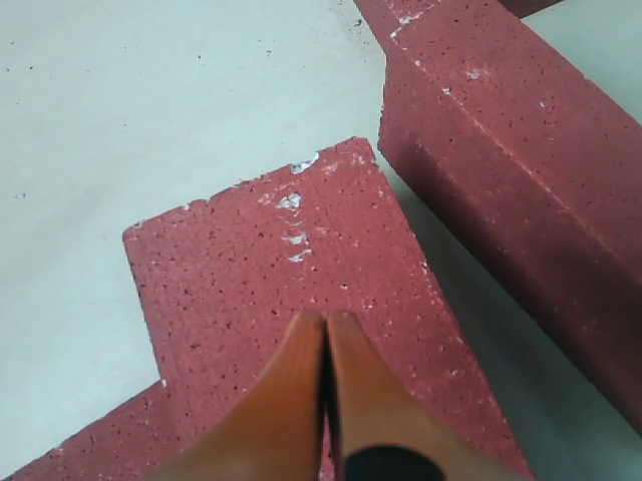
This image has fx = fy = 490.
How far must I translate sideways so my jaws align with the speckled brick at x=547, y=235? Report lengths in cm. Answer in JSON. Positive means right. Answer: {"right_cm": 10.2}
how far ahead along the gripper direction is the speckled brick at x=547, y=235
Report lengths in cm. Answer in JSON. Answer: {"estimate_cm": 10.9}
